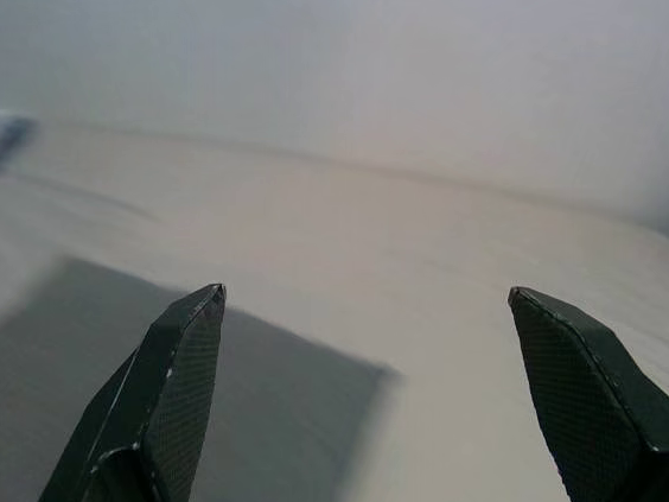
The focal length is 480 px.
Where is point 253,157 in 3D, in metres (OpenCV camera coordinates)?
(-0.158, -0.182, 0.931)

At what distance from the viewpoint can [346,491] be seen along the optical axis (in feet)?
1.336

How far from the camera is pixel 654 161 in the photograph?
1006 millimetres

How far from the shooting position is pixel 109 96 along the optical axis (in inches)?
34.85

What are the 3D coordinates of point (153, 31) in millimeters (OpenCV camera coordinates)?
(-315, -382, 822)

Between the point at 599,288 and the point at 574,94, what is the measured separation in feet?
1.197

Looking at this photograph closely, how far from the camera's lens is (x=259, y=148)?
95.7cm

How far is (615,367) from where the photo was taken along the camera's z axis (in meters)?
0.078

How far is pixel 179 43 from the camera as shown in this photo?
0.834 meters

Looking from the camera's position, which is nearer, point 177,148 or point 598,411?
point 598,411

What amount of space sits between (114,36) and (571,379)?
94.2 centimetres

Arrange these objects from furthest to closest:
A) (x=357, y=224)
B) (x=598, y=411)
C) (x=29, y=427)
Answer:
1. (x=357, y=224)
2. (x=29, y=427)
3. (x=598, y=411)

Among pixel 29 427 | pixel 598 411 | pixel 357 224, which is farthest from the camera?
pixel 357 224

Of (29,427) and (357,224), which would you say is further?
(357,224)

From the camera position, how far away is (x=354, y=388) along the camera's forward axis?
468 mm

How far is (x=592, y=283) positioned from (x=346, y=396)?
0.617 meters

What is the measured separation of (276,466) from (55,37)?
32.65 inches

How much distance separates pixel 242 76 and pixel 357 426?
0.665m

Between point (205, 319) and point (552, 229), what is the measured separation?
39.33 inches

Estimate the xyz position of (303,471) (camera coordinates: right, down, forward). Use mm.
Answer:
(-25, 178, 394)

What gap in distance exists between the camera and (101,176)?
82.3 centimetres

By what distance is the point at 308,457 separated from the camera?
404mm
